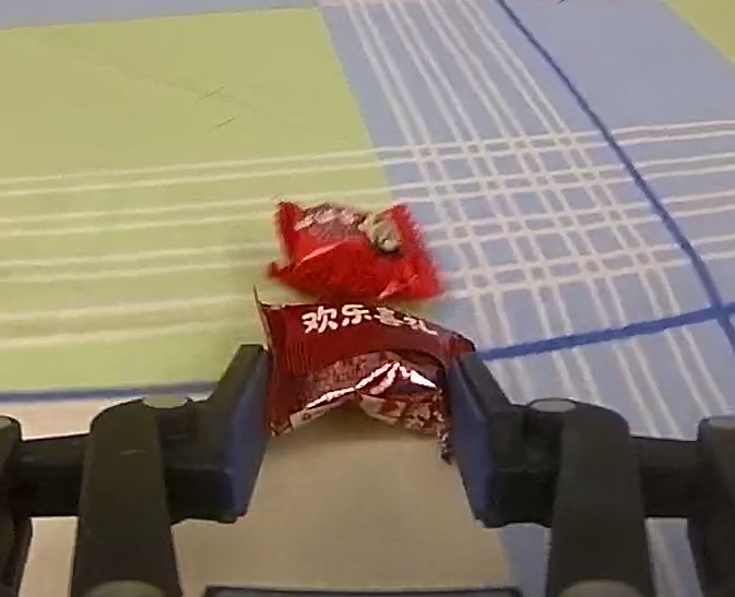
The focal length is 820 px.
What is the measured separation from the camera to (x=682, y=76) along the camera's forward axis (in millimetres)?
273

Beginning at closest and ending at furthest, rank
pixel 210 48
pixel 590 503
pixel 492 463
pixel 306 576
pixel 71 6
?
1. pixel 590 503
2. pixel 492 463
3. pixel 306 576
4. pixel 210 48
5. pixel 71 6

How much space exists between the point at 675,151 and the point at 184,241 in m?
0.152

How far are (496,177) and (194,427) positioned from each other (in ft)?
0.481

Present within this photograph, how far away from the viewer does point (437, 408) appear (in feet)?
0.521

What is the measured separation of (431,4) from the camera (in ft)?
1.000

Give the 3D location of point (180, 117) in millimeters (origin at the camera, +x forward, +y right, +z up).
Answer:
(243, -58, 55)

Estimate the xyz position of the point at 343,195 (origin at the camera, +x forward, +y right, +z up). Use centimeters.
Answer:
(22.0, -0.7, 2.8)

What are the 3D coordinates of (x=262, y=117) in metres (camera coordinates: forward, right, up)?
(0.245, -0.032, 0.055)

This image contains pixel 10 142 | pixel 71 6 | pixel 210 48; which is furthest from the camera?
pixel 71 6

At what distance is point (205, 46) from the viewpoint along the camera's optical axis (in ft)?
0.902

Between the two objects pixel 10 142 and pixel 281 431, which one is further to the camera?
pixel 10 142

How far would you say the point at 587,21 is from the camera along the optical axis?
0.300 m

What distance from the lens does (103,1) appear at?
0.982ft

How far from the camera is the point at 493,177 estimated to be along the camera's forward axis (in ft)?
0.752

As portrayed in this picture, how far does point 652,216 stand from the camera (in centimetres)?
22.0

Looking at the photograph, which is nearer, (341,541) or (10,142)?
(341,541)

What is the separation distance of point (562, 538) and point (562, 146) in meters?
0.184

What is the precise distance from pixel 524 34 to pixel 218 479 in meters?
0.241

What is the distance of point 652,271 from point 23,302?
0.523 feet

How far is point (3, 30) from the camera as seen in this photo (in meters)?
0.282

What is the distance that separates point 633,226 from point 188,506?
0.516ft
